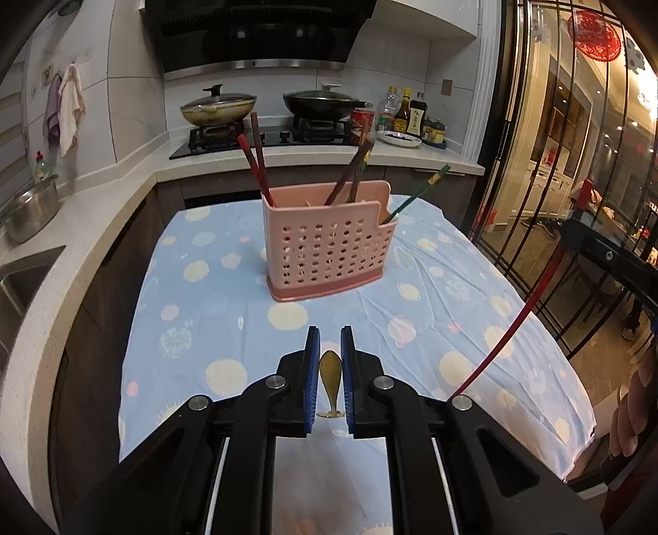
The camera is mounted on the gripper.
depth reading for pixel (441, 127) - 41.9 in
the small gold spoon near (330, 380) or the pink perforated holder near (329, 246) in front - the small gold spoon
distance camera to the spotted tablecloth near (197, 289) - 13.9 in
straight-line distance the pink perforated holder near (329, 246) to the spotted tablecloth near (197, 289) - 8.4 in
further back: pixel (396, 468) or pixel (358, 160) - pixel (358, 160)
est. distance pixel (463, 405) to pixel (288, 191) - 12.1 in
